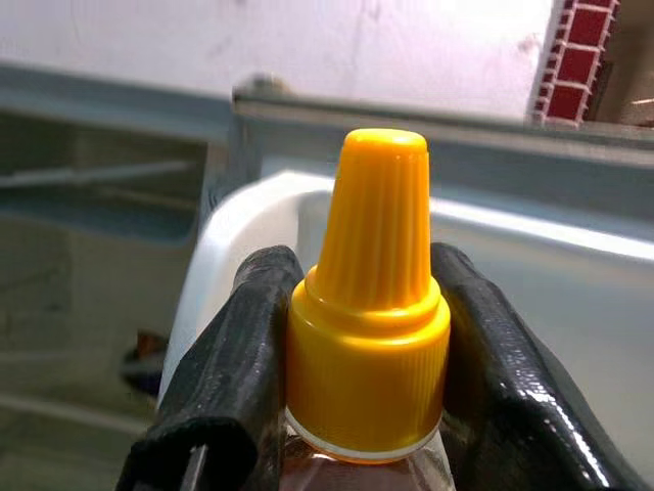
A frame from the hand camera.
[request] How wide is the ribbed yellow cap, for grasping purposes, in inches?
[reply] 1.1 inches
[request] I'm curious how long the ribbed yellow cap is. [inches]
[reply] 2.2 inches
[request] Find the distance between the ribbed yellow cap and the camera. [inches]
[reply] 2.5 inches
